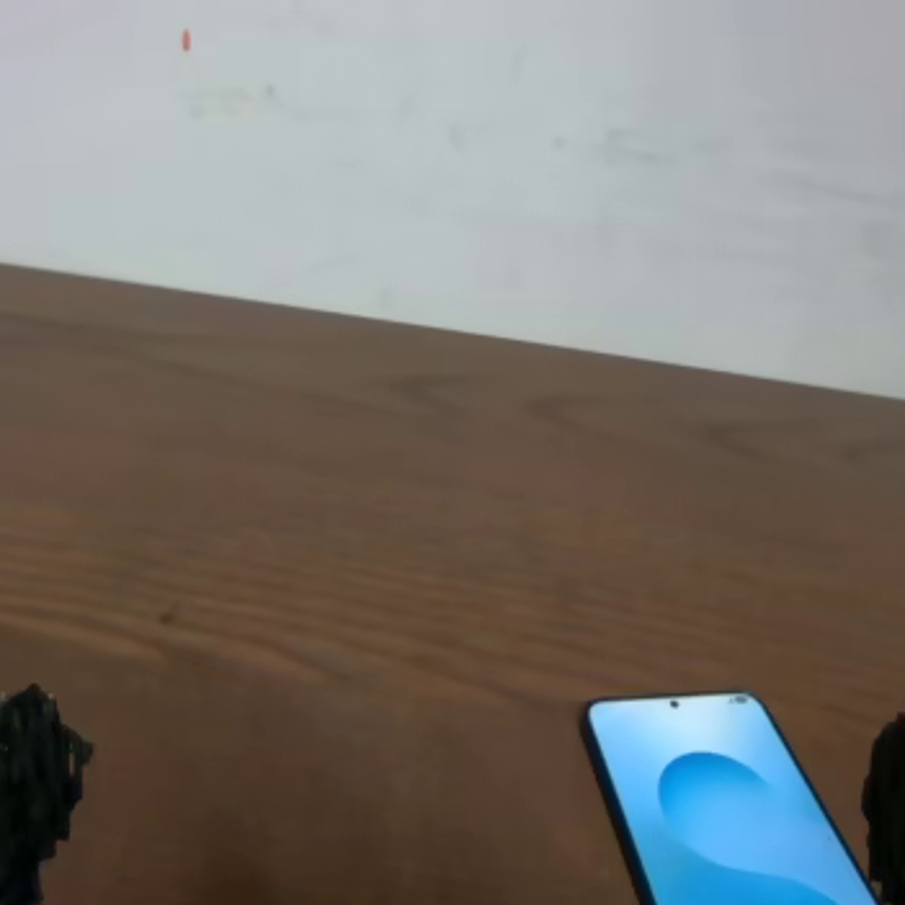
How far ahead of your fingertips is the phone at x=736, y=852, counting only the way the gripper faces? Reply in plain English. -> Roughly 117 mm ahead of the tips.
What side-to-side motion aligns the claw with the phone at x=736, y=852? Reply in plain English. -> 87 mm to the right or so.
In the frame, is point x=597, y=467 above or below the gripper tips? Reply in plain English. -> In the frame, point x=597, y=467 is above the gripper tips.
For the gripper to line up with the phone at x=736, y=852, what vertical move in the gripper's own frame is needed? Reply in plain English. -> 159 mm down in the tool frame.
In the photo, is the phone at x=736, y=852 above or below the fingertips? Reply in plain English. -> In the photo, the phone at x=736, y=852 is below the fingertips.
